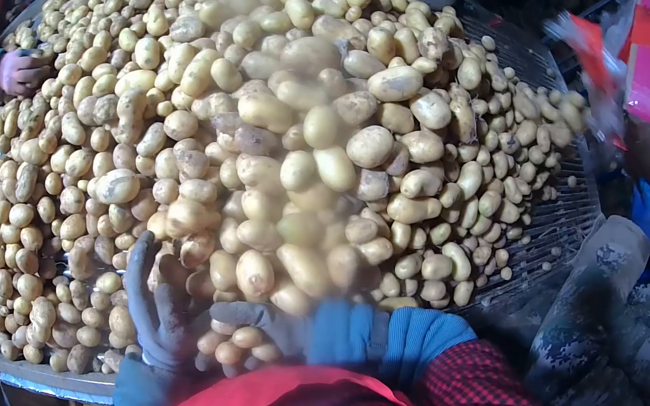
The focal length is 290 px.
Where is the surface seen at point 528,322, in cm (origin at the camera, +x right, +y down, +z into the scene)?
(41.4, 24.0, 44.2)

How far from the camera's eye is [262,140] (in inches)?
13.13

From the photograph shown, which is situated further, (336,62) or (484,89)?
(484,89)

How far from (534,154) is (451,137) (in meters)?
0.301

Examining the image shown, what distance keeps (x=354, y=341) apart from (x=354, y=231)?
13.7 centimetres

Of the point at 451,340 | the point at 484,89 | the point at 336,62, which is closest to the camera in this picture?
the point at 451,340

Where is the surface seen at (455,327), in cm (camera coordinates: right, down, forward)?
(16.7, 15.9, 31.8)

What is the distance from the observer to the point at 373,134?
0.328m

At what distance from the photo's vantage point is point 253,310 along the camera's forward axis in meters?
0.307

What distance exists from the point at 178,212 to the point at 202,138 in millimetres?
143

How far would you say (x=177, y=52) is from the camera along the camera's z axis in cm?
33.2

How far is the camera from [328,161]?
0.341 m

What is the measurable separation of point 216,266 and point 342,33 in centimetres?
35.7

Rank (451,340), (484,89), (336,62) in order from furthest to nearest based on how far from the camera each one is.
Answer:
(484,89) → (336,62) → (451,340)

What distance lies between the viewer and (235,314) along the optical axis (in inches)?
11.63

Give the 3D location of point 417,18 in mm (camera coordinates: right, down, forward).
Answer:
(157, -316, 402)

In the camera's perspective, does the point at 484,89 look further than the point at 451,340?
Yes

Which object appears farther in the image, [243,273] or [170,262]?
[170,262]

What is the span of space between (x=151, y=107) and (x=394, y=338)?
0.468m

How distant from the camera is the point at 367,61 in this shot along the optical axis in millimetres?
347

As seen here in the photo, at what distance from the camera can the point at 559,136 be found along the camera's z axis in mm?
477

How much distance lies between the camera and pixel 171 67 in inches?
13.26

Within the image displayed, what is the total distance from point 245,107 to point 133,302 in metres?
0.259
